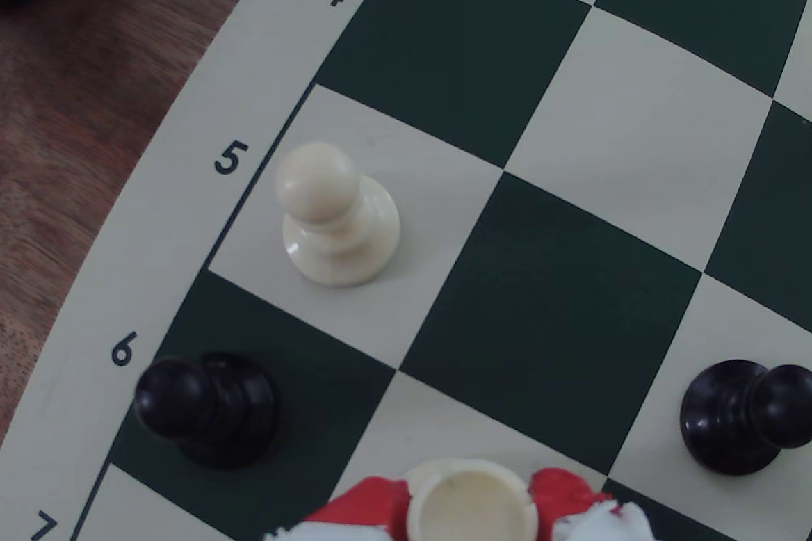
(1) A crop window is centered on the green square. To re-center it on the cream pawn at <336, 214>, which way should it slide, left or right?
[A] right
[B] left
Solution: B
(2) Panning which way, right or left, would be a mistake if you want the black pawn at <204, 407> centred in the shot?
[A] left
[B] right
Solution: B
(3) With col = int(2 * x / width), which index would the green square get, column 1 or column 0?
[A] column 0
[B] column 1
Solution: B
(4) Someone behind the camera is looking at the cream pawn at <336, 214>. Which way should they turn their head to see the black pawn at <204, 407>, right or left?
[A] left
[B] right
Solution: A
